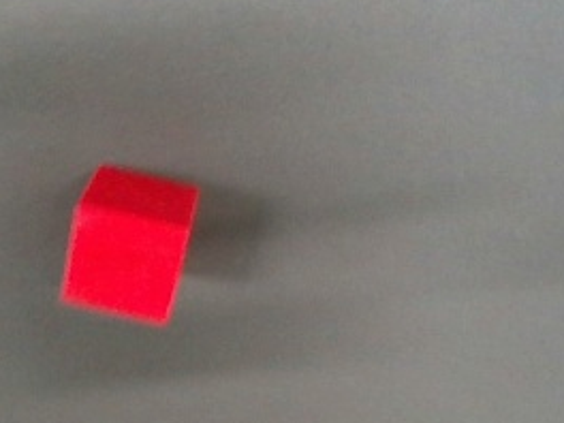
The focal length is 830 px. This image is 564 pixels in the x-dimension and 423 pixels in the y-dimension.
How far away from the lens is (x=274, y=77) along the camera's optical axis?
0.27 meters

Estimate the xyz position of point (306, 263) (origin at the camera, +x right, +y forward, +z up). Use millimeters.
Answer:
(8, 291, -18)

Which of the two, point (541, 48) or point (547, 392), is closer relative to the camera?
point (541, 48)

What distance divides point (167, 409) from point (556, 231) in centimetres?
15.4

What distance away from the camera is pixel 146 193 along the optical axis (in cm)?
26.3

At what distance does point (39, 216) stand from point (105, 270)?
0.05 meters

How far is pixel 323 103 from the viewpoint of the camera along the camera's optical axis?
268 millimetres

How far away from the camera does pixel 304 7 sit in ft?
0.84

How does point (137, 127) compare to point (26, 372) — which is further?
point (26, 372)

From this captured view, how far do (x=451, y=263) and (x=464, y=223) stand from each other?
16 millimetres

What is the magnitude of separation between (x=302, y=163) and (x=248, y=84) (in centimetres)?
3.2

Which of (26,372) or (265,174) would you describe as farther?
(26,372)

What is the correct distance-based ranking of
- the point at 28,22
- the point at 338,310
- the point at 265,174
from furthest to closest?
the point at 338,310 > the point at 265,174 > the point at 28,22

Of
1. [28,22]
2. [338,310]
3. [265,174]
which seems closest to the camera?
[28,22]

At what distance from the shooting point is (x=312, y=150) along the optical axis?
274 millimetres

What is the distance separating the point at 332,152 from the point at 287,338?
7.3 cm

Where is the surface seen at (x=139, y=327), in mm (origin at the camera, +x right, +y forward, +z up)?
(-53, 302, -43)

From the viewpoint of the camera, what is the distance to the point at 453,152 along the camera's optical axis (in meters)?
0.28

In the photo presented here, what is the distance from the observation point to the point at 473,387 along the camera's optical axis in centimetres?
31.2

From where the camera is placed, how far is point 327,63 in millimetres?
263

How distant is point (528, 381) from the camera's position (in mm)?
311

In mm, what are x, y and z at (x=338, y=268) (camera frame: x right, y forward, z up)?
(19, 292, -20)

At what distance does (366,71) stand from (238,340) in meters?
0.11
